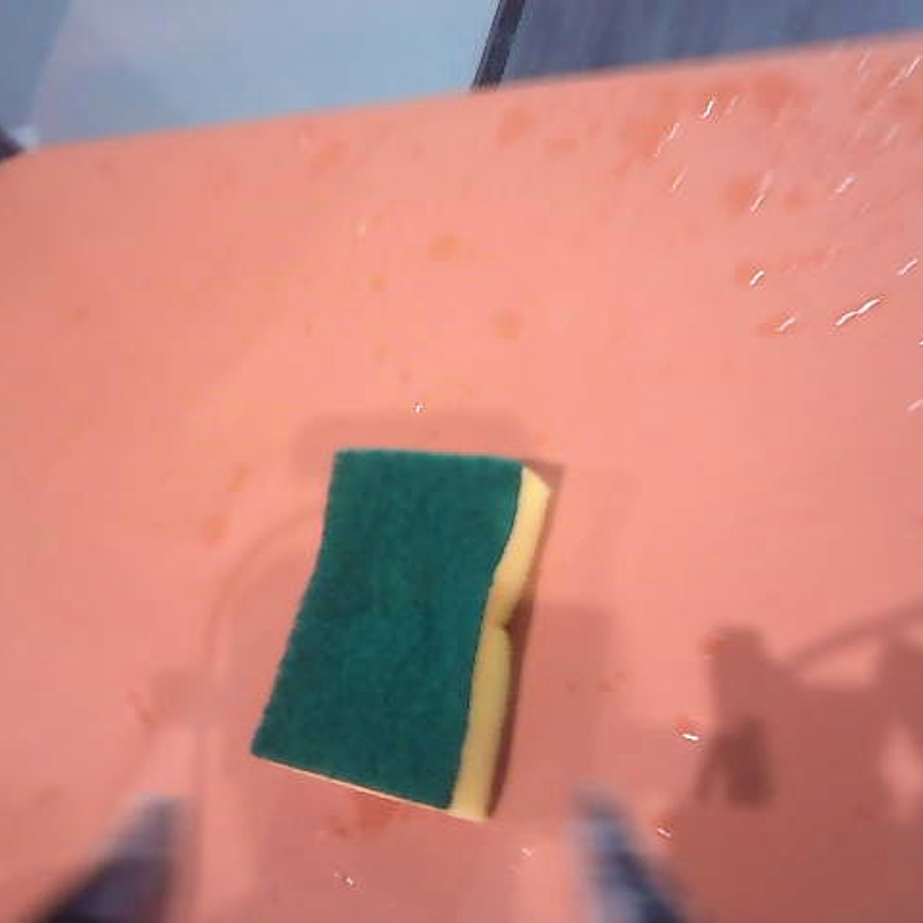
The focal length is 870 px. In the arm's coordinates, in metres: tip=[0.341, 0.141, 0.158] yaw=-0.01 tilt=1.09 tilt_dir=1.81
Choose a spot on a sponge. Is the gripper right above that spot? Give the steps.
Sponge: at (391, 687)
Going straight down, the gripper lands at: (707, 877)
Offset right in the picture ≈ -0.080 m
Offset up in the picture ≈ 0.048 m
Picture right, in the arm's axes = (cos(yaw), sin(yaw)) = (cos(-0.01), sin(-0.01)) = (1.000, -0.010)
Picture up, in the arm's axes = (-sin(yaw), cos(yaw)) = (0.010, 1.000)
Move = offset right · picture right + offset up · picture up = -0.080 · (1.000, -0.010) + 0.048 · (0.010, 1.000) = (-0.080, 0.049) m
New position = tip + move = (0.341, 0.141) + (-0.080, 0.049) = (0.261, 0.190) m
Length of the move = √((-0.080)² + 0.049²) = 0.094 m
Lined up (within 0.02 m)? 0.094 ≥ 0.02, so no
